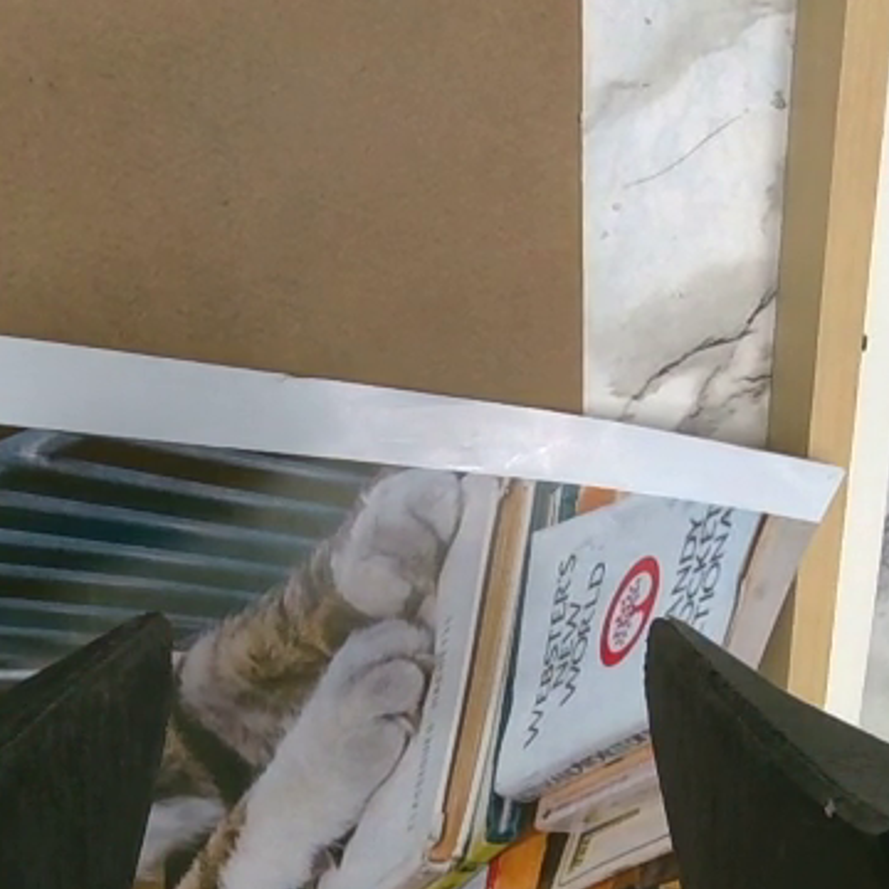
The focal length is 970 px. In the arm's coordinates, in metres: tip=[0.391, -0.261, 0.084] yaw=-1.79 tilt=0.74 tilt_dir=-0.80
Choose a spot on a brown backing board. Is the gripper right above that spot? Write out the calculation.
Brown backing board: at (240, 137)
Spot straight below the gripper: (285, 537)
Error right in the picture ≈ -0.005 m
Error up in the picture ≈ 0.079 m
Picture right, in the arm's axes = (cos(yaw), sin(yaw)) = (cos(-1.79), sin(-1.79)) = (-0.217, -0.976)
Picture up, in the arm's axes = (-sin(yaw), cos(yaw)) = (0.976, -0.217)
Move = error right × picture right + error up × picture up = -0.005 × (-0.217, -0.976) + 0.079 × (0.976, -0.217) = (0.078, -0.012) m
Target = tip + move = (0.391, -0.261) + (0.078, -0.012) = (0.469, -0.273) m
Length of the move = √(0.078² + (-0.012)²) = 0.079 m
Lined up (within 0.02 m)? 0.079 ≥ 0.02, so no
